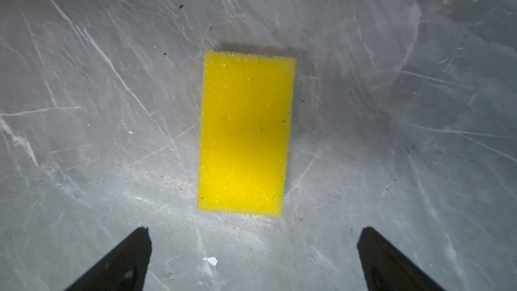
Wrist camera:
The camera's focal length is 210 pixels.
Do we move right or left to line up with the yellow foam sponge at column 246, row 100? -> The answer is left.
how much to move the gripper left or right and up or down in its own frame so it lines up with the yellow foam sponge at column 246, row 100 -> Go 0.010 metres left and 0.031 metres up.
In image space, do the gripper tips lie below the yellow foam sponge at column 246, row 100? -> Yes.
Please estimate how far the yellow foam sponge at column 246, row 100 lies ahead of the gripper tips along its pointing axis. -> The yellow foam sponge at column 246, row 100: 0.087 metres.
